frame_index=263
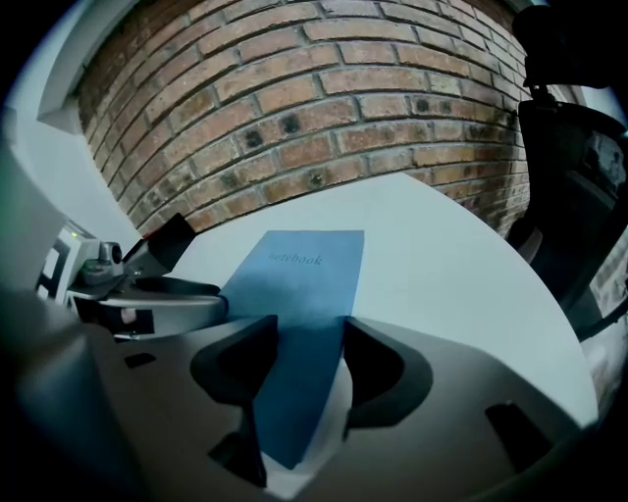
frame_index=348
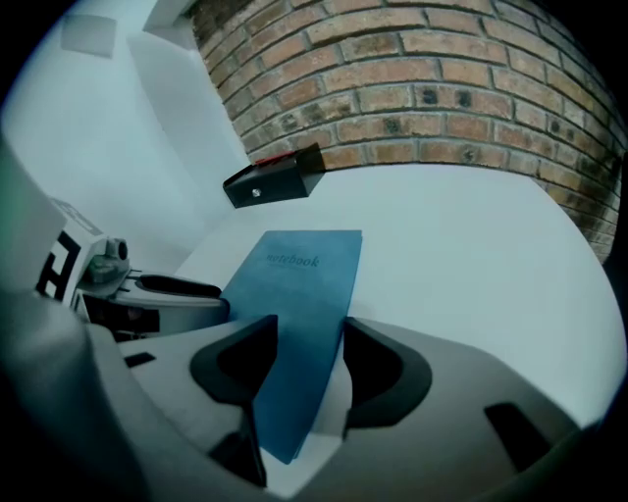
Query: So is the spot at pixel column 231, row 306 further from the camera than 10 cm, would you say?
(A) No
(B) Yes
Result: B
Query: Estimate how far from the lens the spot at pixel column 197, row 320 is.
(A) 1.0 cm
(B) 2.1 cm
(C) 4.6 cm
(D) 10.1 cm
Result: D
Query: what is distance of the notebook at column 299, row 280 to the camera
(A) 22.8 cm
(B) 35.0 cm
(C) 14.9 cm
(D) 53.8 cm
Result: C
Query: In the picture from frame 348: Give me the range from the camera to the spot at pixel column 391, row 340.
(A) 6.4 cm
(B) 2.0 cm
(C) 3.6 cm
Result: A
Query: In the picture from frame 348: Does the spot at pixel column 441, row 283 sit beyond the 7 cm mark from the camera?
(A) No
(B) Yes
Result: B
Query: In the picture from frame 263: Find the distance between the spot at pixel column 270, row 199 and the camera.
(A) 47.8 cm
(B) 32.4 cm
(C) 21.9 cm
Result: B
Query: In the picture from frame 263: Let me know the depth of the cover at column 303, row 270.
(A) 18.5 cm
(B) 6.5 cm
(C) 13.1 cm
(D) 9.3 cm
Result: C
